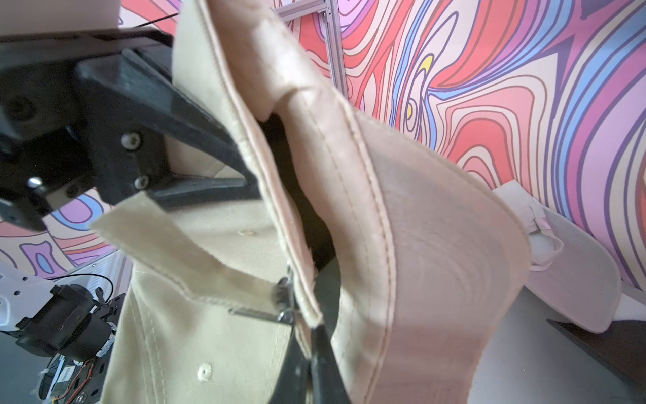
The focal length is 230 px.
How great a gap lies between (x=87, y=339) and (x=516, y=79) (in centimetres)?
80.9

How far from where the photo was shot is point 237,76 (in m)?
0.062

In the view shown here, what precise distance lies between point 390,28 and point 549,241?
1.602 feet

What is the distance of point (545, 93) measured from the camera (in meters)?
0.327

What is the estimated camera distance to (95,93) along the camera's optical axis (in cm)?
8.4

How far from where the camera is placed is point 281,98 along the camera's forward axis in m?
0.062

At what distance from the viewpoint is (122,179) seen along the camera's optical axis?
0.106m

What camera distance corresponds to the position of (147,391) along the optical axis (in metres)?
0.132

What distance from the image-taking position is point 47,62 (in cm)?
7.2

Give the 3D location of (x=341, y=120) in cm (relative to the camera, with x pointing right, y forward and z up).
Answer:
(0.8, 6.0, 2.0)

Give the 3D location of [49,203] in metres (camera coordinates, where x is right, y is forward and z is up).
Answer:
(-0.114, 0.098, -0.001)

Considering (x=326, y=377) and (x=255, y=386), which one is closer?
(x=326, y=377)

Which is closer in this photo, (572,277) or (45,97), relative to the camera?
(45,97)

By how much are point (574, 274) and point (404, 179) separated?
42.2 cm

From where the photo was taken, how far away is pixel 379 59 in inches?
22.60

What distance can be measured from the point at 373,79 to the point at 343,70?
0.434ft

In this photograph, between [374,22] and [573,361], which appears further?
[374,22]

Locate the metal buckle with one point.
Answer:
(288, 315)
